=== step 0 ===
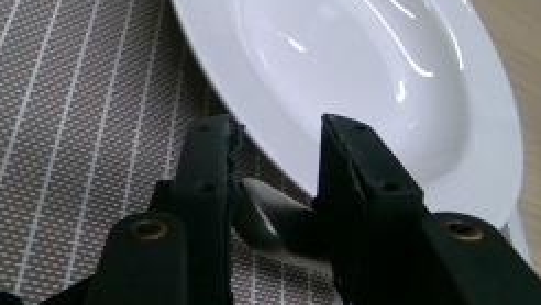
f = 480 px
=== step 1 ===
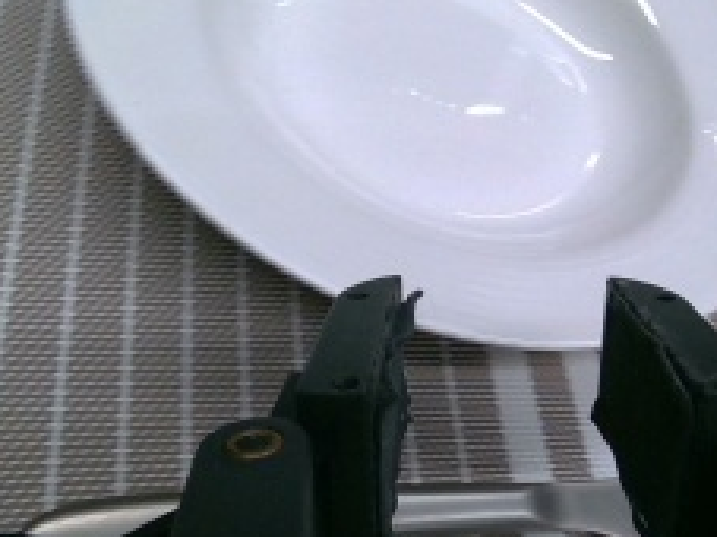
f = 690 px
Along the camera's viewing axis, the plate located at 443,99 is 0.22 metres out.
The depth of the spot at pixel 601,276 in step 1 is 0.17 metres.
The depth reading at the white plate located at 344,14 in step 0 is 0.26 metres.
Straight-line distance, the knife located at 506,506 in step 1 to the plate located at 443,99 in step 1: 0.13 metres.
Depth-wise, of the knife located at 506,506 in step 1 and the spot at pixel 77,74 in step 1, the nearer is the knife located at 506,506 in step 1.
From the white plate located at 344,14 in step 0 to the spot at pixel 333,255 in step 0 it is 0.20 metres.
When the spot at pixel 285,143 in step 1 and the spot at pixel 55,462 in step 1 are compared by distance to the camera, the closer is the spot at pixel 55,462 in step 1.
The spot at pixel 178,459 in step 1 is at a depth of 0.15 metres.
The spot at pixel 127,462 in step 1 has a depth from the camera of 0.15 metres.
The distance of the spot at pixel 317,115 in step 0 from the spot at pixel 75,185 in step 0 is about 0.11 metres.
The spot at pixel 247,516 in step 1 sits 0.06 metres from the camera.
